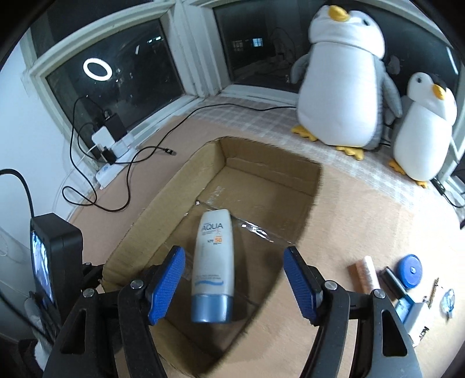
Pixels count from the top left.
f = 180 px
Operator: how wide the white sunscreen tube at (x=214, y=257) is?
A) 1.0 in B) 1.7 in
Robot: B
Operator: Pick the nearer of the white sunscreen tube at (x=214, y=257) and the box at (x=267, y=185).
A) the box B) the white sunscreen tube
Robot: B
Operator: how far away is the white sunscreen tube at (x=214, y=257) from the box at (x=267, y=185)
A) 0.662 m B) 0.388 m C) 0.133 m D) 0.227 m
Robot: C
